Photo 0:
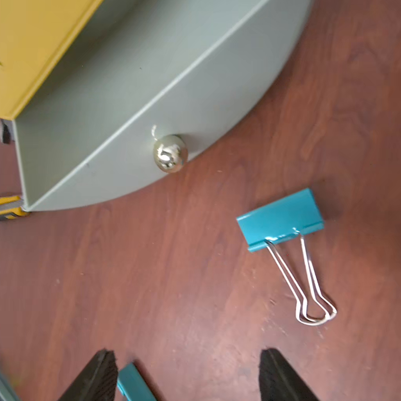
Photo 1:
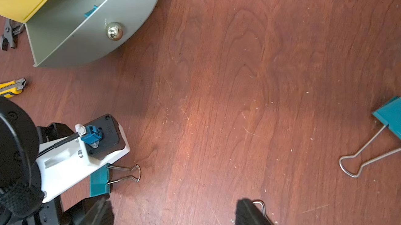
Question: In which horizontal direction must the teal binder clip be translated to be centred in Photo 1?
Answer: right

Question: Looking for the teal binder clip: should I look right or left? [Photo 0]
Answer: right

